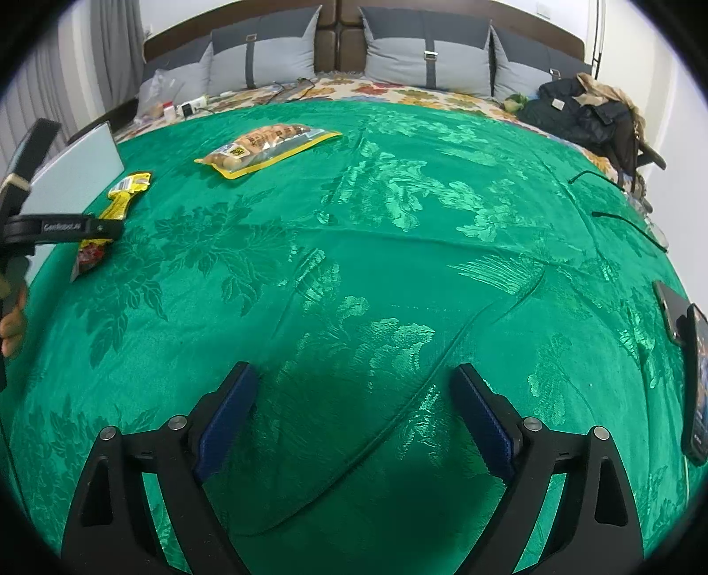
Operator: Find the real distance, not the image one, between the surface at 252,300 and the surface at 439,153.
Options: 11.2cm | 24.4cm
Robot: 24.4cm
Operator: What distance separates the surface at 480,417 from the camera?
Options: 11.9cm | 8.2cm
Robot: 8.2cm
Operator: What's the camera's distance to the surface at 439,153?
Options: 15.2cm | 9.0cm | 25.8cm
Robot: 25.8cm
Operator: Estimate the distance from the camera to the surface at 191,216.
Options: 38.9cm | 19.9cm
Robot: 19.9cm
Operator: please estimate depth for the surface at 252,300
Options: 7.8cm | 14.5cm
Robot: 14.5cm
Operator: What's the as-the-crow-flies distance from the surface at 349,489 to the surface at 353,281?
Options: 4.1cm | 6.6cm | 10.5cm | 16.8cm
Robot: 10.5cm
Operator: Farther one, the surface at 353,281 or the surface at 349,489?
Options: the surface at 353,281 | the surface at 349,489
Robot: the surface at 353,281
